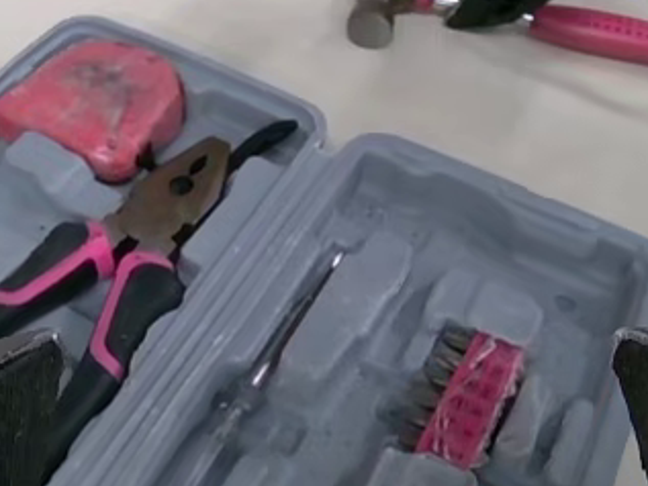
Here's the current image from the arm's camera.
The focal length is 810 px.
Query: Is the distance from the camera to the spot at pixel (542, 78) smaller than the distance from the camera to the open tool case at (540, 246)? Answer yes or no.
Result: no
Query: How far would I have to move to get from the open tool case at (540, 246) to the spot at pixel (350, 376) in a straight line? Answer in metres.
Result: roughly 0.086 metres
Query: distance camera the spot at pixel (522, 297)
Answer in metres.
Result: Looks like 0.257 metres.
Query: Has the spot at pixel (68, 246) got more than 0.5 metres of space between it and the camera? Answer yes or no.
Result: no
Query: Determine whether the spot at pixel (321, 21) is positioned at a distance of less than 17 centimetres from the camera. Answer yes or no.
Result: no
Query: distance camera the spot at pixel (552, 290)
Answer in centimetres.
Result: That's 27.3 centimetres.
